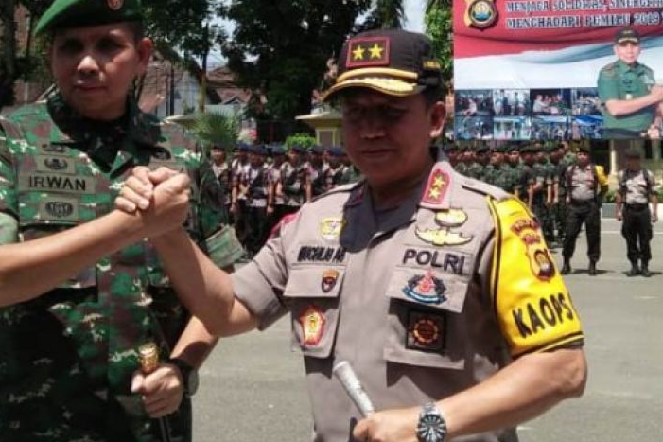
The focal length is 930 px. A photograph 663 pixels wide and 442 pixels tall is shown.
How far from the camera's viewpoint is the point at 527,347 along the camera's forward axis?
1.69 m

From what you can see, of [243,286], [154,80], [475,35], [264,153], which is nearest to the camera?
[243,286]

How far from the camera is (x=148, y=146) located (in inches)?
85.0

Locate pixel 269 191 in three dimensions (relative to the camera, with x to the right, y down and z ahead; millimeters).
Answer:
(-1076, -506, 15887)

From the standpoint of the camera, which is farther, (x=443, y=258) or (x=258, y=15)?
(x=258, y=15)

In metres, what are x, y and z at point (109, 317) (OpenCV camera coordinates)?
(-0.47, 0.21, 1.97)

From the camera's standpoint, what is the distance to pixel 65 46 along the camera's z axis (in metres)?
2.02

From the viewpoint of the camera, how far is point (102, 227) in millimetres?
1686

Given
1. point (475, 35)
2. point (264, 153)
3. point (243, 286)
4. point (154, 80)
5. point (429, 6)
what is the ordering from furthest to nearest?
point (154, 80), point (429, 6), point (475, 35), point (264, 153), point (243, 286)

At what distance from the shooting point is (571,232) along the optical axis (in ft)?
40.6

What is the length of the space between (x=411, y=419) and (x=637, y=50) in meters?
19.9

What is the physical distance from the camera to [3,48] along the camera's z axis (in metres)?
23.2

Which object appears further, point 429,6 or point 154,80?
point 154,80

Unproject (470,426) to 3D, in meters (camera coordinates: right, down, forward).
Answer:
(0.24, 0.35, 1.62)

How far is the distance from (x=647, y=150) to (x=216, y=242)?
3011cm

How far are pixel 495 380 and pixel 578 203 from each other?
11.2 m

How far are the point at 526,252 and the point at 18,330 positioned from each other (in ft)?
3.45

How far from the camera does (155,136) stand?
2.20 meters

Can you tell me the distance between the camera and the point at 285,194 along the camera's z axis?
15789mm

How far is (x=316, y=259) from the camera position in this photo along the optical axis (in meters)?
1.96

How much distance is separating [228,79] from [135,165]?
4544cm

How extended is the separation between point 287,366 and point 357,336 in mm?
4953
